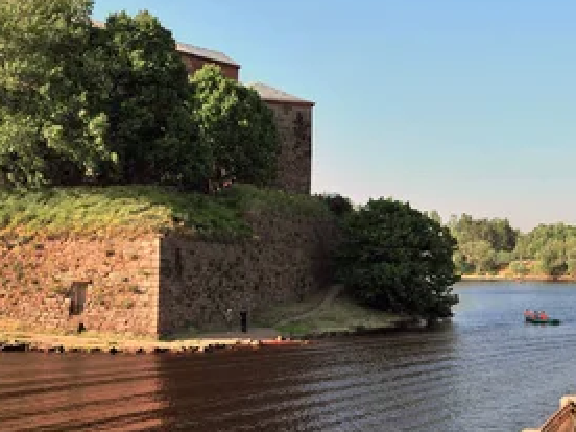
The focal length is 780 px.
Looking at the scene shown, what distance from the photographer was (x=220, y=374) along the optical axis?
26.8m

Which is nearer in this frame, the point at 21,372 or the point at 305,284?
the point at 21,372

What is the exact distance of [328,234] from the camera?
177 ft

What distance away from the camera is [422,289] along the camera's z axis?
5135cm

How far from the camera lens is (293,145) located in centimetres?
6382

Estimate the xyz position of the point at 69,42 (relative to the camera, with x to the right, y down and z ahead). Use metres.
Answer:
(-11.02, -8.78, 39.27)

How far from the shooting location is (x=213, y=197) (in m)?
44.3

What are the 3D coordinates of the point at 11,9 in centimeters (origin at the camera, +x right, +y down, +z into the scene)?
(-1368, -1025, 3840)

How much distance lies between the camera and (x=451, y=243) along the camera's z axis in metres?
53.6

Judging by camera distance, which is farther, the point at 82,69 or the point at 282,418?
the point at 82,69

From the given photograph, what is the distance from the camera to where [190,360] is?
30759mm

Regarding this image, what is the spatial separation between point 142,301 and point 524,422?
19.7 m

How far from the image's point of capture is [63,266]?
3631 centimetres

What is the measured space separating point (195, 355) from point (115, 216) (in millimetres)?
8430

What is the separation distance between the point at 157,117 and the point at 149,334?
12.5 m

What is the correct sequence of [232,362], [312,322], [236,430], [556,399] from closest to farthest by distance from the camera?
1. [236,430]
2. [556,399]
3. [232,362]
4. [312,322]

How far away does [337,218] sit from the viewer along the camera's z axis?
183 feet

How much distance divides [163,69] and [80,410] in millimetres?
24607

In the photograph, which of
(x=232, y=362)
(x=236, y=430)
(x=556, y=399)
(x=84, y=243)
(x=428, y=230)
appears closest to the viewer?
(x=236, y=430)

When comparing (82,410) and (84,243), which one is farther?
(84,243)

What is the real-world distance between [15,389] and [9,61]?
20311 mm

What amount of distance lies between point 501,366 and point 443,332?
14546mm

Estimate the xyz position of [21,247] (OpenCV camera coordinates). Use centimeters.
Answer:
(-1234, 141, 3684)
